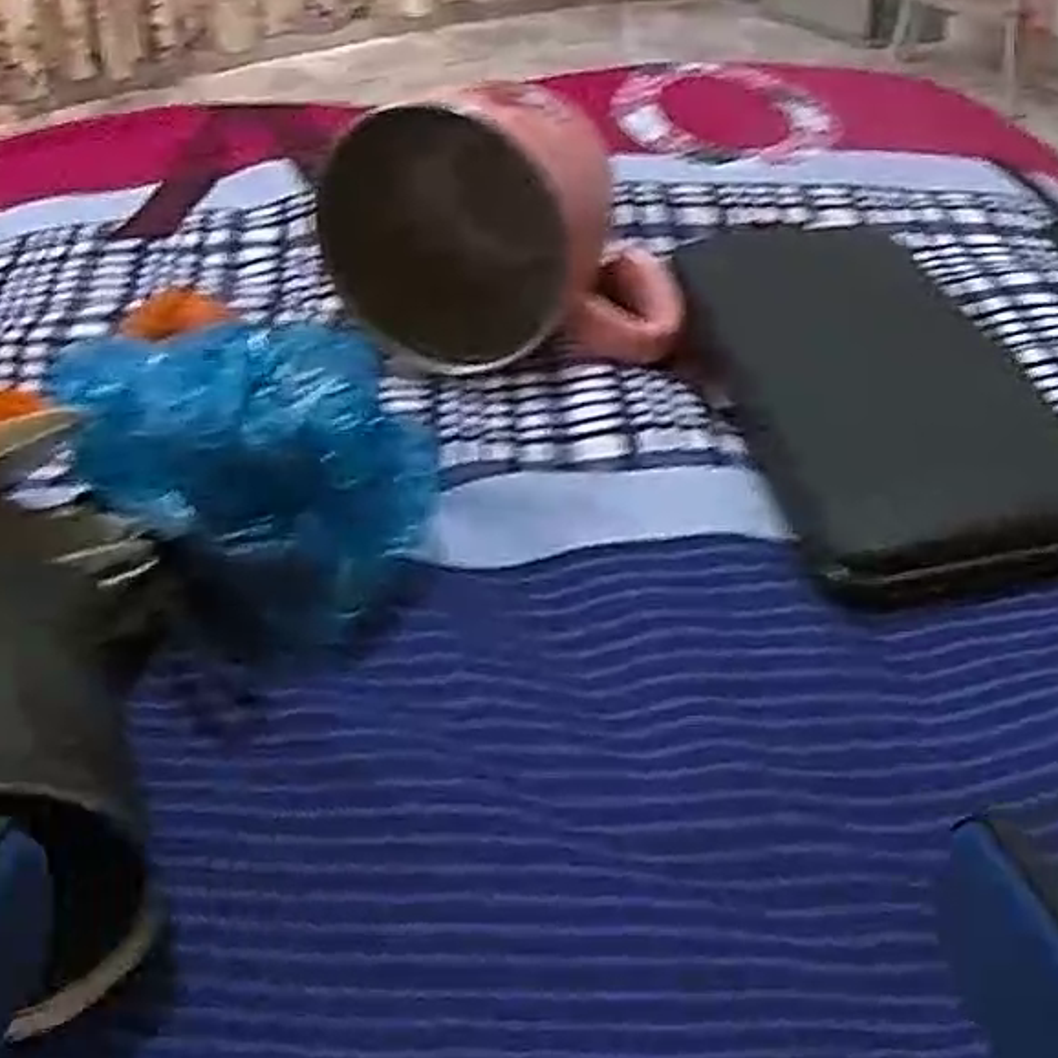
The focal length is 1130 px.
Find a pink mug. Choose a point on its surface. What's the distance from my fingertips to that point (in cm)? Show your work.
Where the fingertips would meet: pixel (496, 807), depth ≈ 12.9 cm
Pink mug: pixel (465, 215), depth ≈ 29.3 cm
Forward = object depth - fingertip depth = 29.3 - 12.9 = 16.4 cm
Right of the fingertips ≈ -0.7 cm
Down from the fingertips ≈ -11.1 cm
Distance = √(forward² + right² + down²) = √(16.4² + (-0.7)² + (-11.1)²) = 19.8 cm
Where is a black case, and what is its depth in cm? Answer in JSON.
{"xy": [923, 471], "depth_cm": 24.7}
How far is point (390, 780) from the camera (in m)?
0.204
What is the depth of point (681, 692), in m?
0.217
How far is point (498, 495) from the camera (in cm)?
27.0
